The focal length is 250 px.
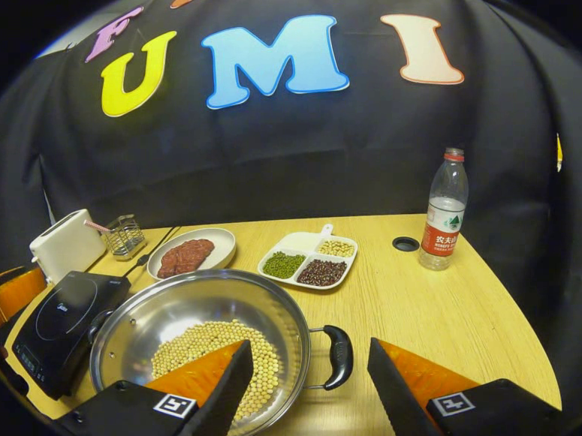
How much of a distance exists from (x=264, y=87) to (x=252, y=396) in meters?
0.67

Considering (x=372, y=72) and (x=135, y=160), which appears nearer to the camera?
(x=372, y=72)

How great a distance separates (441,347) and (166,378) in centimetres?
30.0

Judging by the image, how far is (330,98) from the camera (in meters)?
0.51

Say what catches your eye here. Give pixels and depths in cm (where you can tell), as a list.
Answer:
- black induction cooktop (64, 320)
- water bottle (444, 208)
- steel pot (180, 317): 29.9 cm
- table (444, 320): 25.4 cm

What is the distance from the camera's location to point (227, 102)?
540 millimetres

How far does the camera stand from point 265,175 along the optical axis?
0.62m

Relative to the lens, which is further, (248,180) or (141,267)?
(248,180)

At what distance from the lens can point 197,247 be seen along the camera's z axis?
19.97 inches

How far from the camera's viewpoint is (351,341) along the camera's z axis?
26.0 centimetres

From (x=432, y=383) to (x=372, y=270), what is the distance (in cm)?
33.7

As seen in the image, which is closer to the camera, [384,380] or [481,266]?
[384,380]

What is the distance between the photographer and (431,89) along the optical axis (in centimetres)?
44.6

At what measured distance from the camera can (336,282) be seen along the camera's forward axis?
0.36 m

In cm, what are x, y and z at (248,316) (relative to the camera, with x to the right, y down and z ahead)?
(-5.9, 14.7, 29.3)

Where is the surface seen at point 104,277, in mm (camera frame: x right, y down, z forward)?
(-390, 121, 374)

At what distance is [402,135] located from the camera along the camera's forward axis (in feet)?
1.70

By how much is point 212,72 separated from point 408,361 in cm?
71.8
